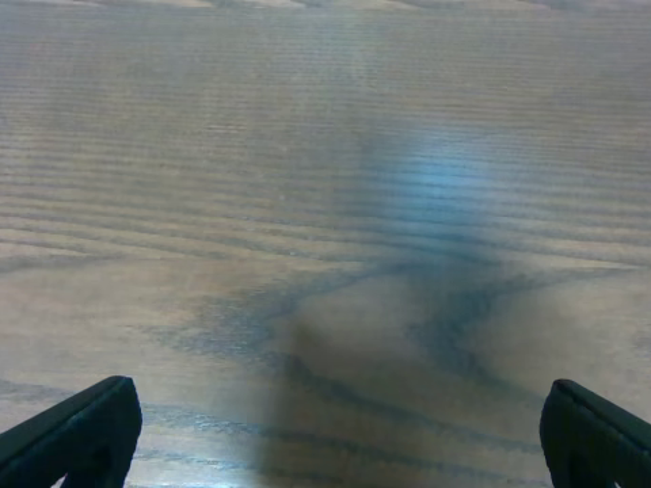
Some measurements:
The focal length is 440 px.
camera-to-spot at pixel column 224, row 307 distance (millimeters): 206
camera-to-spot at pixel column 582, row 99 distance (millimeters): 246
camera-to-spot at pixel column 11, row 82 distance (millimeters): 270
camera-to-spot at pixel column 617, row 52 distance (millimeters): 260
camera-to-spot at pixel column 75, row 415 distance (millimeters): 75
camera-to-spot at pixel column 505, row 350 distance (millimeters): 192
